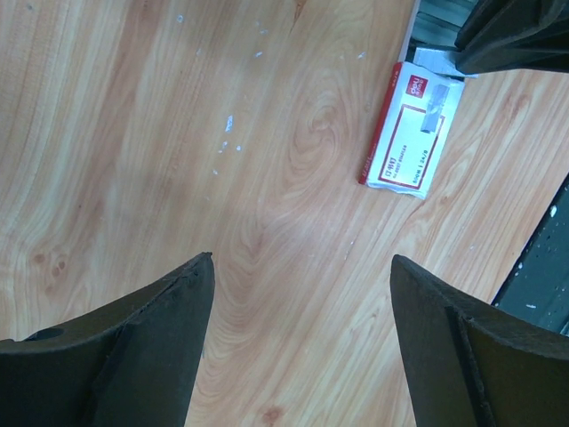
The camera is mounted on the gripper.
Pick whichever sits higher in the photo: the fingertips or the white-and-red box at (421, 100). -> the white-and-red box at (421, 100)
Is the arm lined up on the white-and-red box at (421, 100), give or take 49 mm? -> no
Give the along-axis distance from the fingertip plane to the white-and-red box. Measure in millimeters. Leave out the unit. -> 96
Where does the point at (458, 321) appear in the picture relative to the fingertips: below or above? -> below
